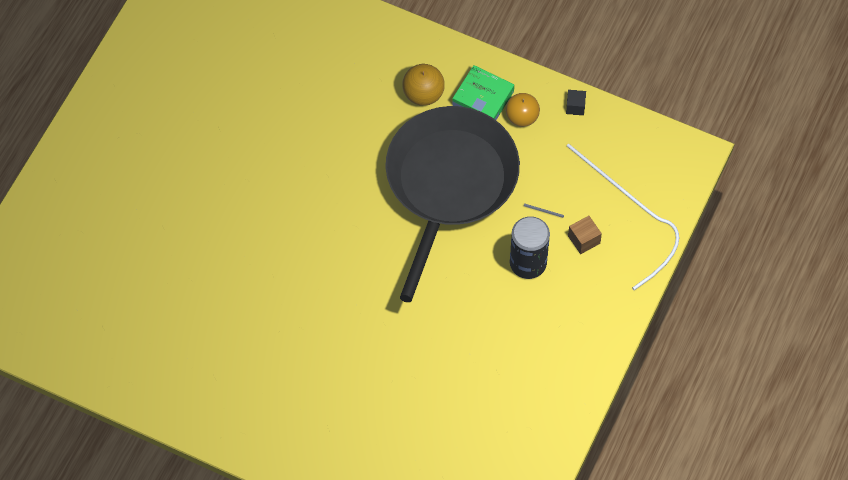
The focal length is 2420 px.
What's the box near x=483, y=92's width? Answer: Approximately 0.09 m
How much distance lies between the box near x=483, y=92 and the cube near x=576, y=102, point to point? Answer: Approximately 0.17 m
